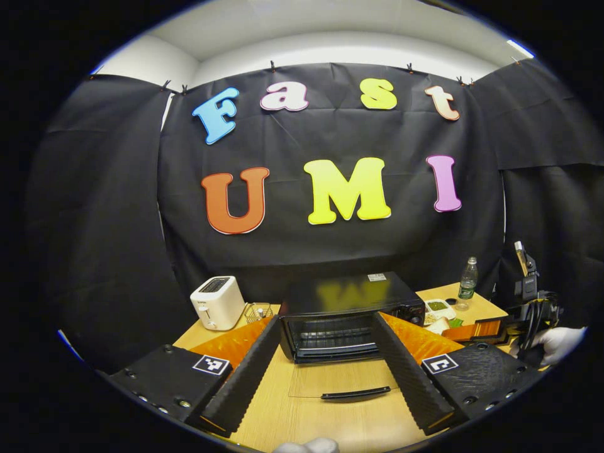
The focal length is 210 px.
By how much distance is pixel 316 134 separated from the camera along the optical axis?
2.489 ft

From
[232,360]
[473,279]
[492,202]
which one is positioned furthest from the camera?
[492,202]

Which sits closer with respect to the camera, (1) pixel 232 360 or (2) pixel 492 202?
(1) pixel 232 360

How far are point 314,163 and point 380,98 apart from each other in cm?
52.4

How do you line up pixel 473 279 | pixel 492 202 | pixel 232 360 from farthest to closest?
pixel 492 202 > pixel 473 279 > pixel 232 360

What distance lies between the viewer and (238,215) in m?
0.786

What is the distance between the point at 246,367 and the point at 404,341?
0.090 metres

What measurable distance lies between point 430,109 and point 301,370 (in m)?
1.263

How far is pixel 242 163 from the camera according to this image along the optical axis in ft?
2.570

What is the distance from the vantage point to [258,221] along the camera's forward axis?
0.774 m

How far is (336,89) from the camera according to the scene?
2.380 ft

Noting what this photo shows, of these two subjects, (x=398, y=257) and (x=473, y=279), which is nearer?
(x=473, y=279)

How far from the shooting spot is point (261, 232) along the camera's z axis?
0.772 metres

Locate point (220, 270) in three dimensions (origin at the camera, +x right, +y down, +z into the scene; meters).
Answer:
(-0.352, 0.206, 0.788)

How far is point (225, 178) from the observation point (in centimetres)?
77.9

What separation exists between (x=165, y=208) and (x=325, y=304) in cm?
84.9

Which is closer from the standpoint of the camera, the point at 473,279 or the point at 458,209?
the point at 473,279

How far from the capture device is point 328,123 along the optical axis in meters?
0.750

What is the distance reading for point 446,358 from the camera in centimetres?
5.4

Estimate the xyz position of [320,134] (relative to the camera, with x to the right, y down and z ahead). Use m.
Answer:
(0.066, -0.439, 0.757)

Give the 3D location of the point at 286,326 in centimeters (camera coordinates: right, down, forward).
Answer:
(-3.9, 23.9, 37.8)

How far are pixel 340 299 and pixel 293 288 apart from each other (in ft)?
0.473

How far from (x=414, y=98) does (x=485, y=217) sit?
0.760 m
